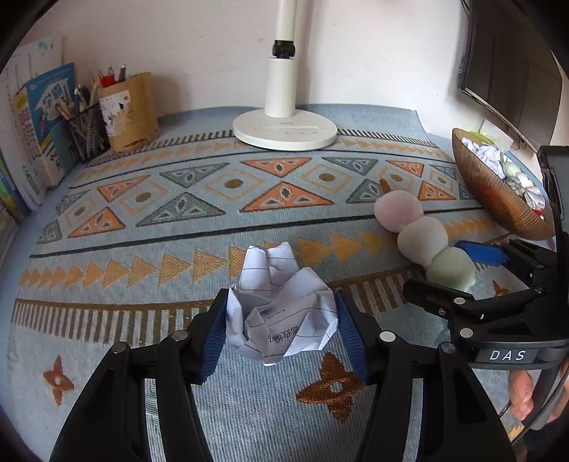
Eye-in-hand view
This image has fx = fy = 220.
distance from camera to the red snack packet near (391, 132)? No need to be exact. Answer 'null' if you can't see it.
null
Is the point at (155, 124) less than 20 cm from the camera? Yes or no?
no
Give a pixel on a crumpled paper, and its distance along the optical axis in centimeters. Answer 'null' if you can't see it.
(281, 306), 10 cm
